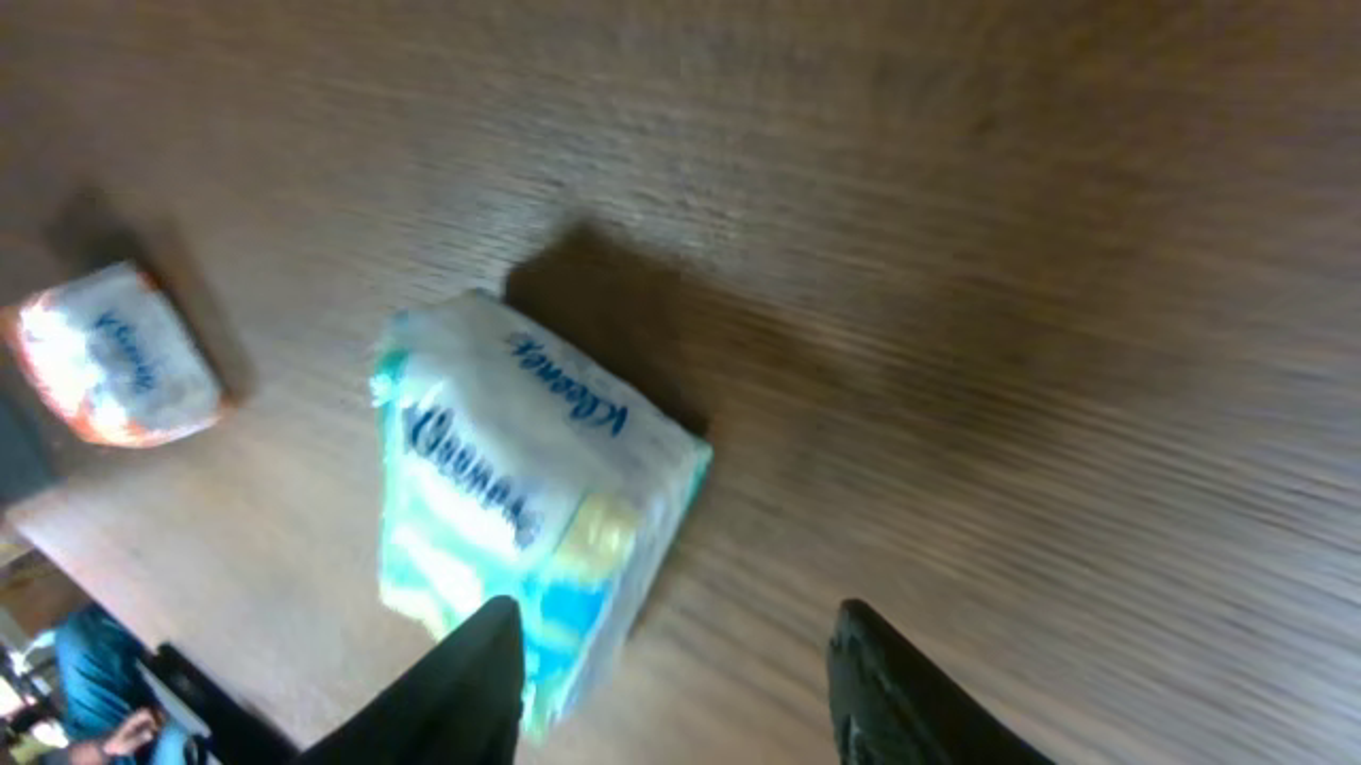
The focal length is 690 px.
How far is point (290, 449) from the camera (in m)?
0.21
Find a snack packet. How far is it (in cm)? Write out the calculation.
Location: (96, 336)
Endpoints: (65, 286), (160, 442)
Apparent size = sqrt((160 - 65)**2 + (442 - 286)**2) = 183 px
True size ~ 4.9 cm
Depth = focal length * true size / apparent size = 690 * 4.9 / 183 = 18.5 cm
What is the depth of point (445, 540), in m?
0.11
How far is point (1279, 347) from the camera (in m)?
0.07
